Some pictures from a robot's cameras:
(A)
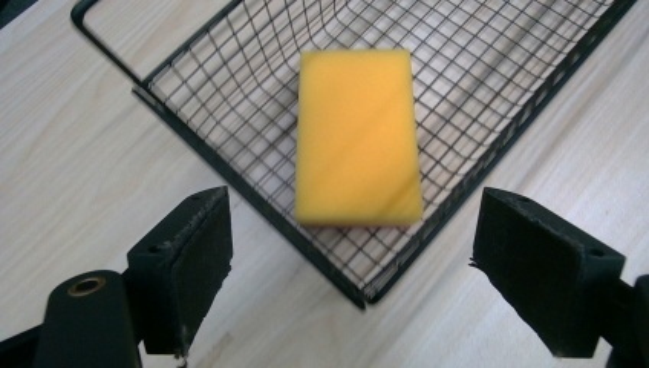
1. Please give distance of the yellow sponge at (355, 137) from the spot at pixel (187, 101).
~12.5 centimetres
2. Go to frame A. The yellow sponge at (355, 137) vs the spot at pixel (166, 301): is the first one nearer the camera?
no
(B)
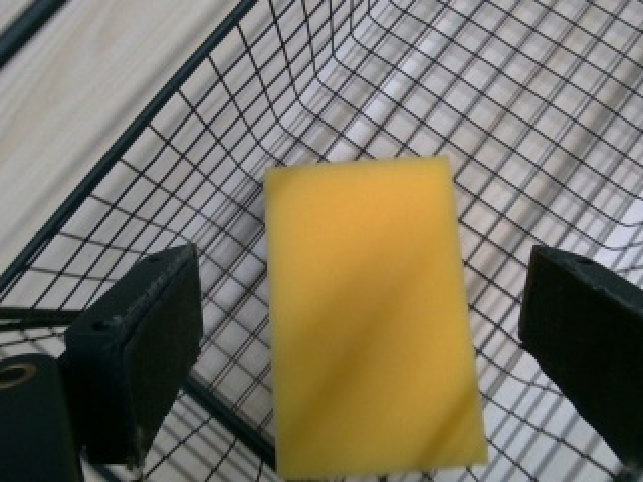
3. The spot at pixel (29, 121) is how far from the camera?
~20.4 centimetres
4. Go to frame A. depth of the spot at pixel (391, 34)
~24.3 centimetres
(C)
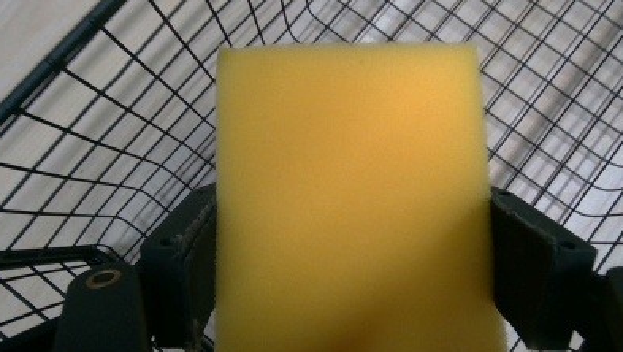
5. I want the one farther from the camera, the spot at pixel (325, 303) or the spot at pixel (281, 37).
the spot at pixel (281, 37)
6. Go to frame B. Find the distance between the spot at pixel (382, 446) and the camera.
~14.0 centimetres
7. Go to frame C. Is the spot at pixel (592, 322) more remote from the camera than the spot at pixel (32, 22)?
no
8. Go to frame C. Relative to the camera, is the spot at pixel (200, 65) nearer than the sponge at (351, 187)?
no
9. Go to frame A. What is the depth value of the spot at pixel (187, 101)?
~23.0 centimetres
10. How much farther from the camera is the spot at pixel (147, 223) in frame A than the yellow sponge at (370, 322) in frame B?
7.4 centimetres
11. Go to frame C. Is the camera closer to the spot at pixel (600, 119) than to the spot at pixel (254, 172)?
no
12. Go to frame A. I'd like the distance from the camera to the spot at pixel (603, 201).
~20.3 centimetres
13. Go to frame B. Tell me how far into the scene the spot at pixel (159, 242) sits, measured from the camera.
~18.9 centimetres
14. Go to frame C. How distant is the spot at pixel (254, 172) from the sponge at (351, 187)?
~2.2 centimetres
